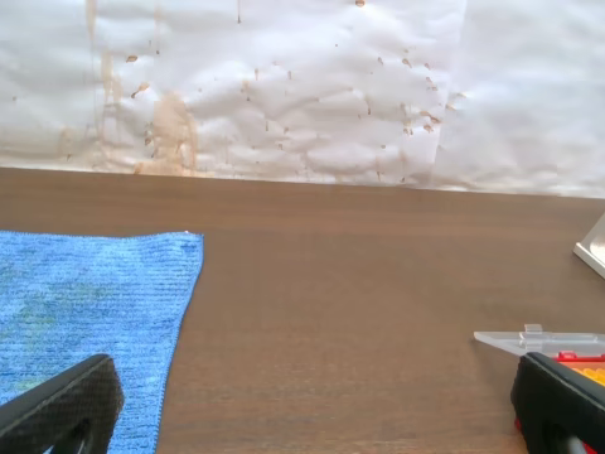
Question: you're the gripper. is the cloth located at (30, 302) less than 14 cm from your fingertips? Yes or no?
Answer: no

